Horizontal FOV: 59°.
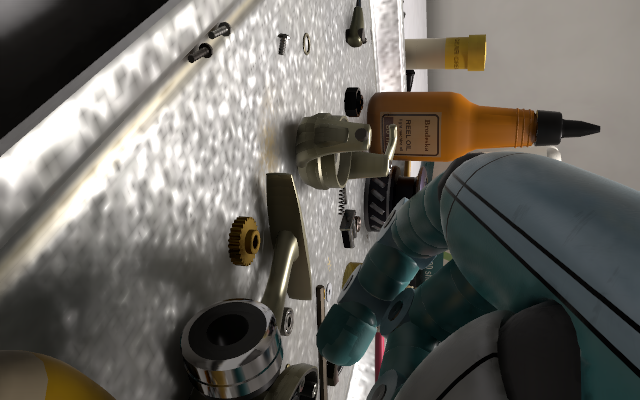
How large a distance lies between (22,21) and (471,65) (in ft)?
1.316

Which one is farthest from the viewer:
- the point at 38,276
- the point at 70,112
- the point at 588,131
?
the point at 588,131

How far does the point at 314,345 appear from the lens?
0.300m

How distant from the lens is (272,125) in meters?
0.224

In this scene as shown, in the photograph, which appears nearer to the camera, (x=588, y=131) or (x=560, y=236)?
(x=560, y=236)

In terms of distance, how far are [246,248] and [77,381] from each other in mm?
103

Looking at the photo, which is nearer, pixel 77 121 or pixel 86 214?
pixel 77 121

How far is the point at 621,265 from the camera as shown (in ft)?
0.259

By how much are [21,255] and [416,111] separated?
0.319 m

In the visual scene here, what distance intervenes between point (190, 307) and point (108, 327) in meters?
0.038

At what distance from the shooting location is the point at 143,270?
5.60 inches

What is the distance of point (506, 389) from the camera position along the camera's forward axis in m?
0.084

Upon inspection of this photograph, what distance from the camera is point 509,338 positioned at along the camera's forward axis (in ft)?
0.286

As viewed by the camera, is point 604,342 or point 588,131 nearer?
point 604,342

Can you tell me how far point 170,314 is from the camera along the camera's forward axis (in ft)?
0.512

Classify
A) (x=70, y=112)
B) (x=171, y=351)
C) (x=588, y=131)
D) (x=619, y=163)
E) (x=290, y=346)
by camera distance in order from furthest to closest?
(x=619, y=163)
(x=588, y=131)
(x=290, y=346)
(x=171, y=351)
(x=70, y=112)

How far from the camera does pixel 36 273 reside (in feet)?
0.353

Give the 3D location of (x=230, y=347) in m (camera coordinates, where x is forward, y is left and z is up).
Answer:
(0.153, 0.024, -0.040)

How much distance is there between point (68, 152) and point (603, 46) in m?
0.834

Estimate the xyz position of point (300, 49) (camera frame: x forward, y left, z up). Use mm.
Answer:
(253, 9, 67)

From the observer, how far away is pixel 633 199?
0.307 feet

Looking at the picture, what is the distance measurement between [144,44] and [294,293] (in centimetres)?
15.4

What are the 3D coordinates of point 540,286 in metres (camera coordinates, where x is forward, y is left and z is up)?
(0.090, -0.035, -0.014)
